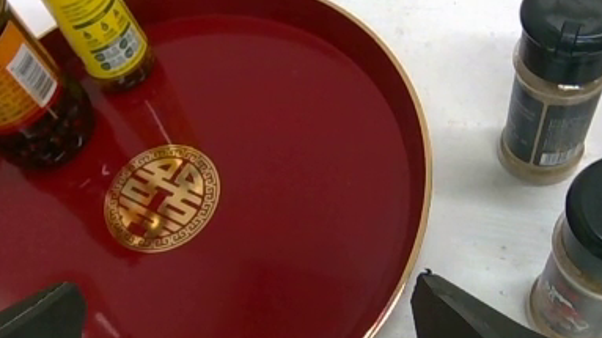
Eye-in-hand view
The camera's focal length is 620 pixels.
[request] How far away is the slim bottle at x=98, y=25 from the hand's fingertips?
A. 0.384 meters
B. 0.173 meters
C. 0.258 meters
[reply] C.
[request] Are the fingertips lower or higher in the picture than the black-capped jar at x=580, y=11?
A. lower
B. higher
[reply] A.
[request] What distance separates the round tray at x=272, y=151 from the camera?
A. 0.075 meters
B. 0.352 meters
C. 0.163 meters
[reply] B.
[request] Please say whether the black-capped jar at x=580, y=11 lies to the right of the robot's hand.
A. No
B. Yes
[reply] B.
